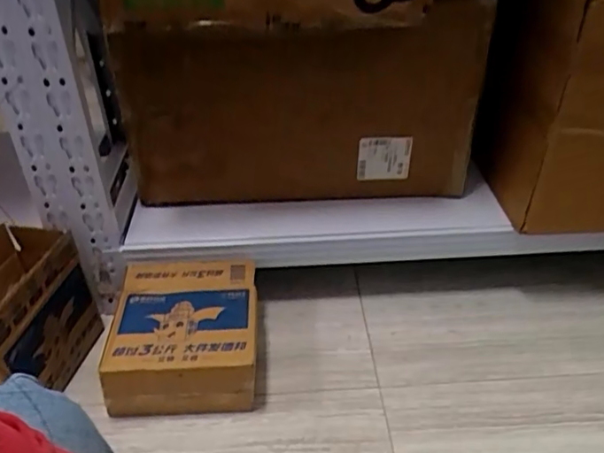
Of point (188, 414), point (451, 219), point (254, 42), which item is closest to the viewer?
point (254, 42)

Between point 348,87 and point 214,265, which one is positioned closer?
point 348,87

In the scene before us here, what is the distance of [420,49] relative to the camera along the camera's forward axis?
1.811 ft

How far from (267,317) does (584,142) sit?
0.535m

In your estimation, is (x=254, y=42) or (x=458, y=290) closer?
(x=254, y=42)

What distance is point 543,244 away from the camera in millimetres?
855

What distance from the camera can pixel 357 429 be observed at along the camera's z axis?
73.0 centimetres

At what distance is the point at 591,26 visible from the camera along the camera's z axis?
0.615m

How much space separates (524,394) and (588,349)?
0.142 metres

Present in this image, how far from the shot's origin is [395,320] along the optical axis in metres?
0.904

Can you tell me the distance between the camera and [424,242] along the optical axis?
0.858 meters

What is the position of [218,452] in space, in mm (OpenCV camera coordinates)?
(-108, 291, 715)

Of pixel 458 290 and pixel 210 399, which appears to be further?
pixel 458 290

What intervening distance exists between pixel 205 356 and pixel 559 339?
21.11 inches

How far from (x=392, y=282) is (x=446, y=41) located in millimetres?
490

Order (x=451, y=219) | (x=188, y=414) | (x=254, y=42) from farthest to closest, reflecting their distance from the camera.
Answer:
(x=451, y=219) > (x=188, y=414) > (x=254, y=42)

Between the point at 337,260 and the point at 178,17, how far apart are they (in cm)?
42.2

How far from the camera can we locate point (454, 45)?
0.543 meters

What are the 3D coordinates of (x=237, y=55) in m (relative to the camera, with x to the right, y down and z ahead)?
(-0.081, -0.216, 0.701)

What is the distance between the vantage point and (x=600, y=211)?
78.4 centimetres

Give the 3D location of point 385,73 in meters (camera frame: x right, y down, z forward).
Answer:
(0.098, -0.179, 0.651)

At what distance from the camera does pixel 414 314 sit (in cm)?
91.5

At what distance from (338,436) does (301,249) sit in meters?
0.284
